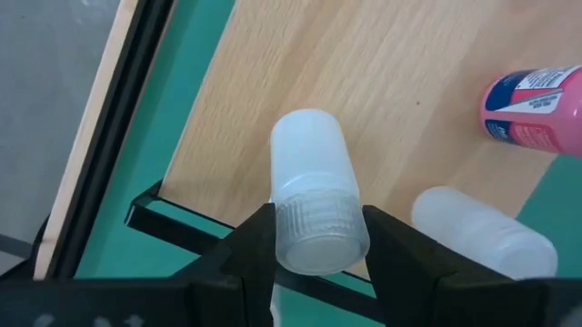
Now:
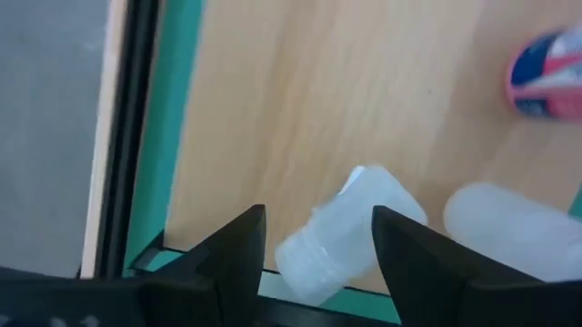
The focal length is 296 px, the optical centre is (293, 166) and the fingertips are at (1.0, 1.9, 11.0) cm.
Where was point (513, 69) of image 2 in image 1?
[488, 95]
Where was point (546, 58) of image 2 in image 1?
[515, 88]
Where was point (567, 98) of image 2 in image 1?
[525, 122]
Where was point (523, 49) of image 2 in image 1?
[499, 80]
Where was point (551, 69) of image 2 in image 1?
[517, 98]
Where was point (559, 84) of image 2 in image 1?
[522, 109]
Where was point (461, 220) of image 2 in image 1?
[427, 215]
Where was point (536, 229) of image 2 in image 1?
[484, 223]
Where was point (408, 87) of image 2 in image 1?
[402, 93]
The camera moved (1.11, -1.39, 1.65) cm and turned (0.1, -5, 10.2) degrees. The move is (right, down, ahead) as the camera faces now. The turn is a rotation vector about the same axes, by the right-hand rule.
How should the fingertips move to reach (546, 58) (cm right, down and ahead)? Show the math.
Same point in image 1: (515, 88)
Lens distortion: small
Without the rotation = (515, 88) rotated by (-0.1, 5, -10.2) degrees = (539, 40)
Parallax in y = 40 - 58 = -18 px
Pixels from centre = 40 - 166 = -126 px
Depth = (focal length * move down - pixels from centre * move ahead) / parallax = (296 * (-1.39) - (-126) * 1.65) / (-18) = (-411.44 - (-207.9)) / (-18) = -203.54 / (-18) = 11.3 cm
Right of the camera: about 9.8 cm
Down from the camera: about -4.2 cm
Offset = (right, down, depth) - fingertips = (9.8, -4.2, 11.3) - (1.0, 1.9, 11.0) = (8.8, -6.1, 0.3) cm
Would closing now pinch that exact spot? no
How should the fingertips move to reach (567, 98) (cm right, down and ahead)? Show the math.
Same point in image 1: (525, 122)
Lens distortion: small
Without the rotation = (525, 122) rotated by (-0.1, 5, -10.2) degrees = (557, 73)
Parallax in y = 73 - 98 = -25 px
Pixels from centre = 73 - 166 = -93 px
Depth = (focal length * move down - pixels from centre * move ahead) / parallax = (296 * (-1.39) - (-93) * 1.65) / (-25) = (-411.44 - (-153.45)) / (-25) = -257.99 / (-25) = 10.3 cm
Right of the camera: about 9.7 cm
Down from the camera: about -2.4 cm
Offset = (right, down, depth) - fingertips = (9.7, -2.4, 10.3) - (1.0, 1.9, 11.0) = (8.7, -4.3, -0.7) cm
Would closing now pinch that exact spot? no
